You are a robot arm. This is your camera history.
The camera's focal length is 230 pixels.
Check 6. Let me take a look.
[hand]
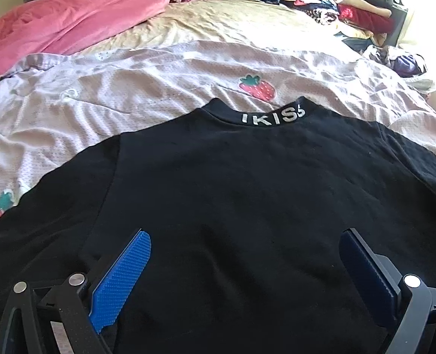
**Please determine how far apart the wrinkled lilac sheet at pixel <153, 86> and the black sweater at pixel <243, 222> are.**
approximately 23.7 cm

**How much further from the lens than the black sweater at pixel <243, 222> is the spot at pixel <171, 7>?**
approximately 72.7 cm

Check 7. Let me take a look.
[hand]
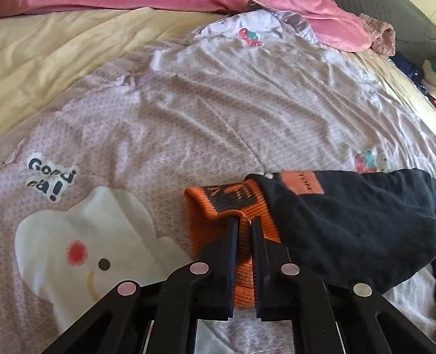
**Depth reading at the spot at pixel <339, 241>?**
approximately 15.1 cm

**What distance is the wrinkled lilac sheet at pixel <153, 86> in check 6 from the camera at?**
approximately 31.2 cm

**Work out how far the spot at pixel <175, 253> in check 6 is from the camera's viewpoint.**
approximately 17.2 cm

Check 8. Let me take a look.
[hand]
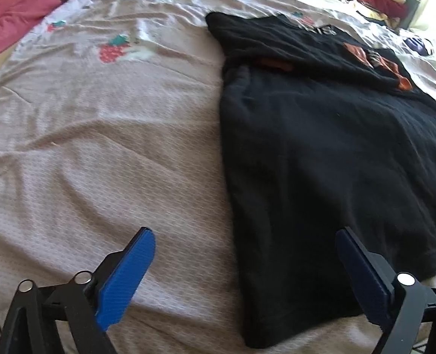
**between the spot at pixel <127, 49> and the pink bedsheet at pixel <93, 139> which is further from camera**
the spot at pixel <127, 49>

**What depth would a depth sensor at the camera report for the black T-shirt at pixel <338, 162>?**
approximately 16.3 cm

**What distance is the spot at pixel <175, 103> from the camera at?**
approximately 19.8 cm

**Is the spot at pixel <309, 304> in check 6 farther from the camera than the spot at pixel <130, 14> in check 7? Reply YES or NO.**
NO

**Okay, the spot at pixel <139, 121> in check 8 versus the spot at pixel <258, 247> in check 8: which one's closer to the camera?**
the spot at pixel <258, 247> in check 8

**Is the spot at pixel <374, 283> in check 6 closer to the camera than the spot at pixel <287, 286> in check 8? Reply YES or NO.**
YES

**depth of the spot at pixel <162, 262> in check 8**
approximately 12.5 cm

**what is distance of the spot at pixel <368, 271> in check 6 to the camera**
approximately 7.3 cm

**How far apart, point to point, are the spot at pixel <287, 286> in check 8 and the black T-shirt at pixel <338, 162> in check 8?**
approximately 10.3 cm

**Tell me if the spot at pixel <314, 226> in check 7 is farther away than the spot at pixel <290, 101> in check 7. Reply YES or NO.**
NO

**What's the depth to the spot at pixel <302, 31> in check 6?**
approximately 71.6 cm

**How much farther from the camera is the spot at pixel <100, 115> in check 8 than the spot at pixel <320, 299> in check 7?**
12.2 cm

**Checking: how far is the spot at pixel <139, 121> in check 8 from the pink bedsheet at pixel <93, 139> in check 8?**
approximately 4.1 cm

